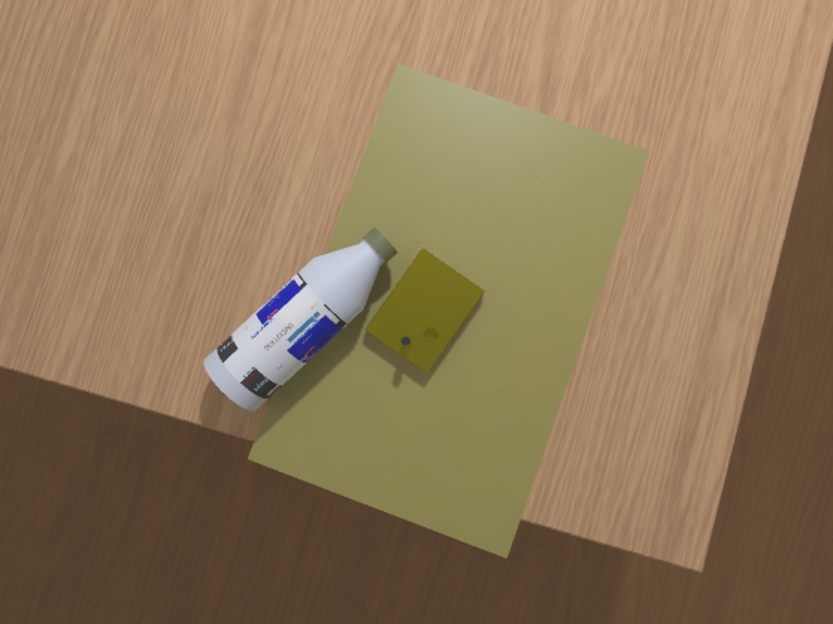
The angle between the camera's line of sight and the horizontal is 87°.
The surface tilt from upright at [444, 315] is 90°.
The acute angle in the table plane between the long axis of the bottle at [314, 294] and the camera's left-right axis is 43°.
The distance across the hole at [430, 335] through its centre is 1.3 cm.
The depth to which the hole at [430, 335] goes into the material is 0.8 cm.
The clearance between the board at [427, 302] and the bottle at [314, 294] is 1.3 cm.
